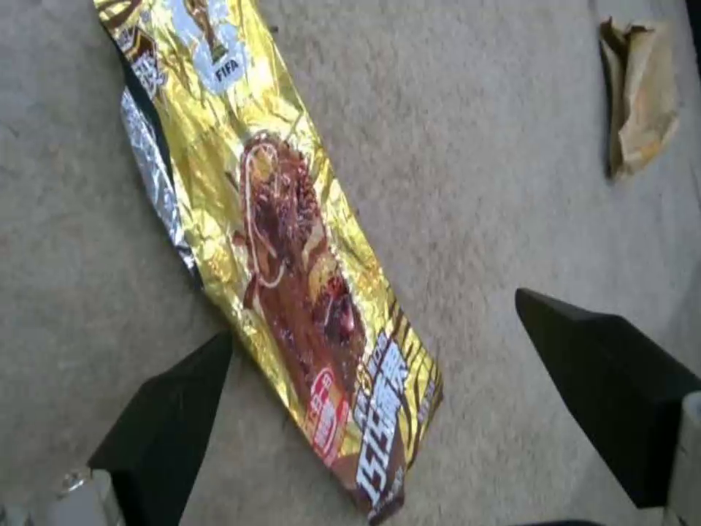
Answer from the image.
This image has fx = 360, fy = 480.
Give me the depth of pixel <366, 452>.
14.9 centimetres
Need depth of pixel <225, 337> from the camera.
12.0 centimetres
Say how far pixel <366, 452> is from pixel <82, 400>.
10.0 centimetres
Kindly provide the distance between pixel <515, 220> and pixel <225, 337>.
23.4 centimetres
Tell me the distance from the viewpoint to pixel <620, 359>.
8.3 centimetres
